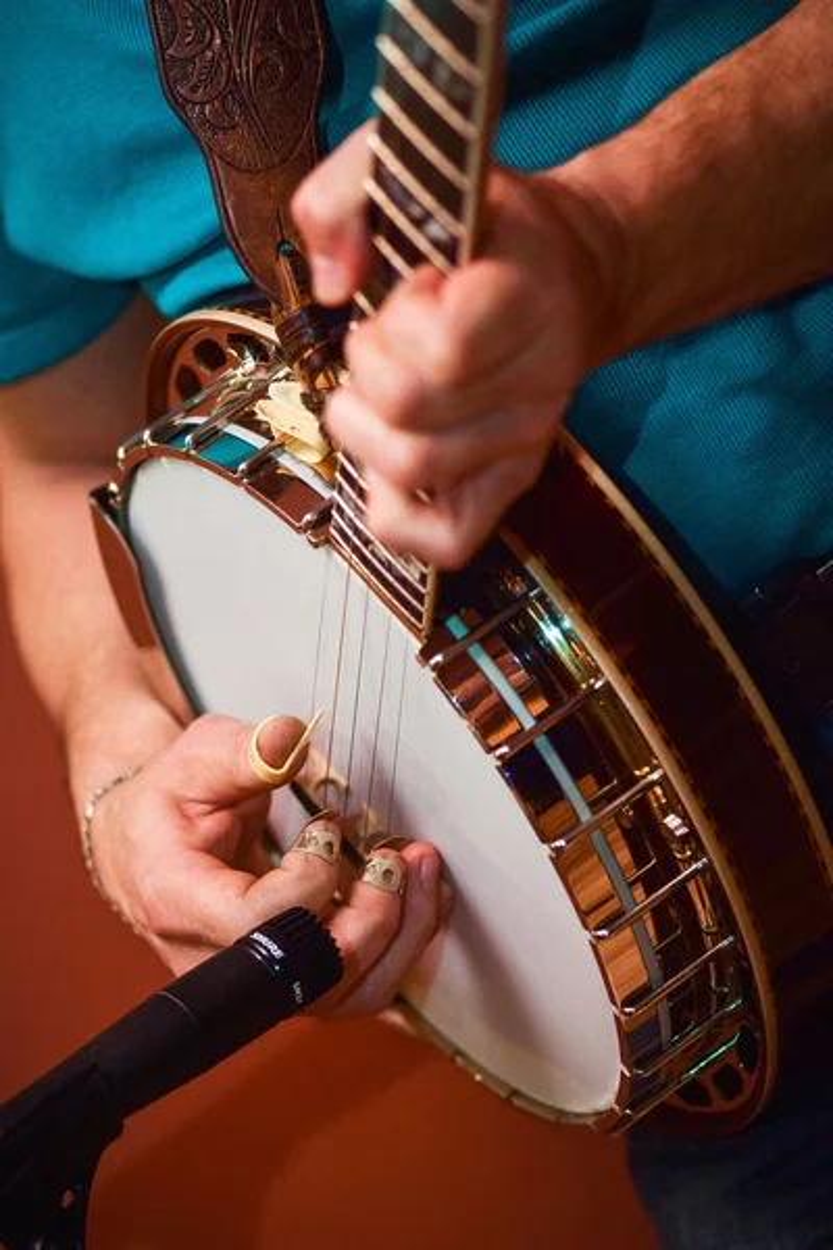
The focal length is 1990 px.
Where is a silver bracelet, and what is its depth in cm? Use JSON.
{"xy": [88, 840], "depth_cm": 83.4}
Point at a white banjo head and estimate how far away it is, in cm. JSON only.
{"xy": [390, 761], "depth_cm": 68.0}
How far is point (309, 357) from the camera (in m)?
0.605
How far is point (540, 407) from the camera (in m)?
0.472
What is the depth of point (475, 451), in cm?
47.0
